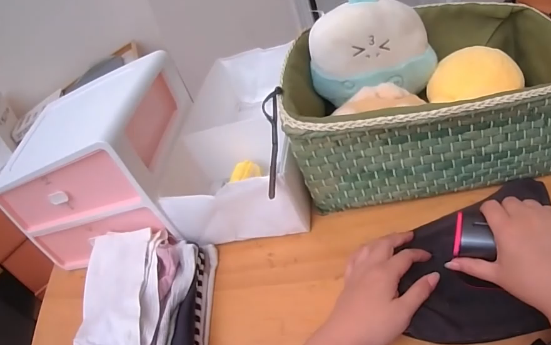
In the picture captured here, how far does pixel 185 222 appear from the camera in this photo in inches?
21.44

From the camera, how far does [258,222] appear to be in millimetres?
521

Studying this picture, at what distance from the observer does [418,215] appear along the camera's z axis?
488 millimetres

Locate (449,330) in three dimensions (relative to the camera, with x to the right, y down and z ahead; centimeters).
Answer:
(16.8, 16.2, 33.5)

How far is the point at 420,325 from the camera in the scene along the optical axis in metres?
0.349

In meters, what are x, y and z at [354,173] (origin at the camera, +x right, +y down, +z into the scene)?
(0.099, 0.002, 0.475)

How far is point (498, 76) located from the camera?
1.558 ft

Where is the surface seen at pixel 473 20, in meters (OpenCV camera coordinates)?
(0.320, -0.268, 0.556)

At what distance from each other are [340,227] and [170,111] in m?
0.349

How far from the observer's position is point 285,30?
5.066 ft

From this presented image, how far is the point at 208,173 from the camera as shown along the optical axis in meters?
0.686

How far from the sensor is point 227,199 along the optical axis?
50.0 centimetres

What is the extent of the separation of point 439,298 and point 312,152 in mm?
224

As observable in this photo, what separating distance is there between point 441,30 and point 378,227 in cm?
35.1

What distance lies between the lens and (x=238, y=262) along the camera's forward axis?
54.8cm
